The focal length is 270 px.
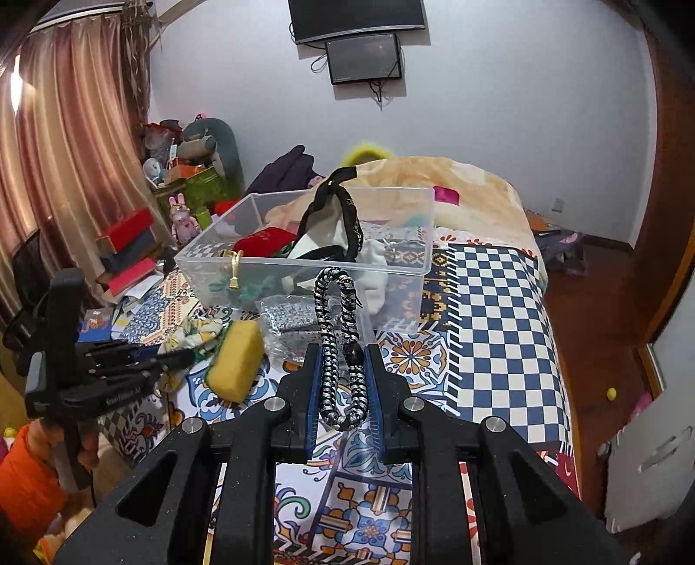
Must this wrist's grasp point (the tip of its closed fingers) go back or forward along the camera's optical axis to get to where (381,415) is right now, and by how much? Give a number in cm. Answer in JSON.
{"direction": "back", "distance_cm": 5.7}

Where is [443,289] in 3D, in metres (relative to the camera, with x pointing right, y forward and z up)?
(0.106, 0.261, -0.001)

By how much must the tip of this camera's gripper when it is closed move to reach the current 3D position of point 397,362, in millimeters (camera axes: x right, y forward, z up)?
(45, 78, -23)

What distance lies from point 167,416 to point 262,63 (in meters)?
1.85

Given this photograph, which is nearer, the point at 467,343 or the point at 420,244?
the point at 467,343

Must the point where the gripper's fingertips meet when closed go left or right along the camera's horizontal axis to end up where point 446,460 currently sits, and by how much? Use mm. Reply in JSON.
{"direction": "right", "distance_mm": 24}

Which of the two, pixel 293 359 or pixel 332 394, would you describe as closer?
pixel 332 394

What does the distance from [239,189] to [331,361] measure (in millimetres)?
1990

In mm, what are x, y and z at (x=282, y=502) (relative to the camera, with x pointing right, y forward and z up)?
(-37, 131, -139)

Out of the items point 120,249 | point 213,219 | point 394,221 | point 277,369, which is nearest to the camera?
point 277,369

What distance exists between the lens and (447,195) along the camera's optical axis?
27.48 inches

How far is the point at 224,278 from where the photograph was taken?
0.25 m

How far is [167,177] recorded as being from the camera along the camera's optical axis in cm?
131.9

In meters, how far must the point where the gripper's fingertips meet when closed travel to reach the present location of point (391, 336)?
0.11

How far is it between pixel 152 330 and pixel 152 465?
0.31m

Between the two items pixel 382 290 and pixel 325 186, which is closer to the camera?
pixel 382 290

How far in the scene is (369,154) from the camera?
1458 mm

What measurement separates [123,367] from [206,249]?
0.566 feet

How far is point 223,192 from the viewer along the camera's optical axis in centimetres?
163.3

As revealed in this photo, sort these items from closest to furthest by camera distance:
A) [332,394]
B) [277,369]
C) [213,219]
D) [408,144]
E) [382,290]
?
[332,394] < [382,290] < [277,369] < [213,219] < [408,144]

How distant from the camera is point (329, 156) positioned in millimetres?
1539

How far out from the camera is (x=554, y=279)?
3.622 feet

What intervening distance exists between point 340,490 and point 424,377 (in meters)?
0.10

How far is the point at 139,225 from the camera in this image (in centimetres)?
95.5

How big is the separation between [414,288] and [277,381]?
132 millimetres

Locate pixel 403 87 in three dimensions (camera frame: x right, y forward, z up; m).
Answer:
(0.353, 1.146, 1.105)

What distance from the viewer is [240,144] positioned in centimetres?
159.2
